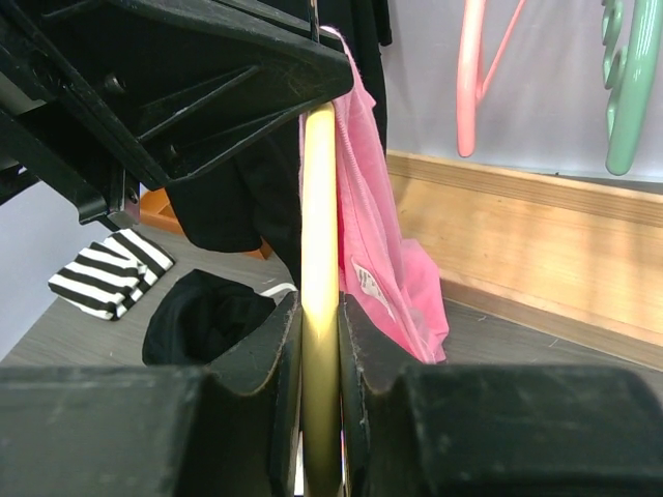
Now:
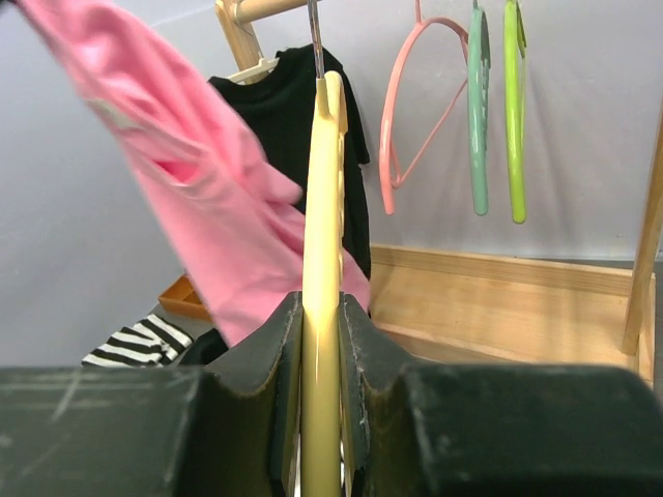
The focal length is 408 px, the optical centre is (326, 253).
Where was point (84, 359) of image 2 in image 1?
[50, 280]
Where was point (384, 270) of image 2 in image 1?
[399, 184]
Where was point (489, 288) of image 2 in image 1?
[527, 214]
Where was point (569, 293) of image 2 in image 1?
[627, 226]
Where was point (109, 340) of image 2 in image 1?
[77, 257]
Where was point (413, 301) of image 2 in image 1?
[434, 226]
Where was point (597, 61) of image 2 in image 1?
out of view
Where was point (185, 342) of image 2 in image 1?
[165, 263]
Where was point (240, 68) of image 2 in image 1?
out of view
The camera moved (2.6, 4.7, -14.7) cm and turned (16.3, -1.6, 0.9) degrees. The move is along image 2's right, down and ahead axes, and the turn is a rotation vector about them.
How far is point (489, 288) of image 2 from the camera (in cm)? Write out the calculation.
In image 1: (527, 214)
Lens distortion: small
With the camera's turn undone = (527, 214) rotated by (-16.3, 1.6, -0.9) degrees = (544, 328)
Parallax in x = 544 - 489 = 55 px
Pixels from centre = 544 - 326 = 218 px
Depth = (focal length × move right - pixels from centre × move ahead) / parallax = (408 × 2.6 - 218 × (-14.7)) / 55 = (1060.8 - (-3204.6)) / 55 = 4265.4 / 55 = 77.6 cm
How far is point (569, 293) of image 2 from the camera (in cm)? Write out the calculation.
In image 1: (627, 226)
Lens distortion: small
With the camera's turn undone = (627, 226) rotated by (-16.3, 1.6, -0.9) degrees = (652, 339)
Parallax in x = 652 - 569 = 83 px
Pixels from centre = 652 - 326 = 326 px
Depth = (focal length × move right - pixels from centre × move ahead) / parallax = (408 × 2.6 - 326 × (-14.7)) / 83 = (1060.8 - (-4792.2)) / 83 = 5853 / 83 = 70.5 cm
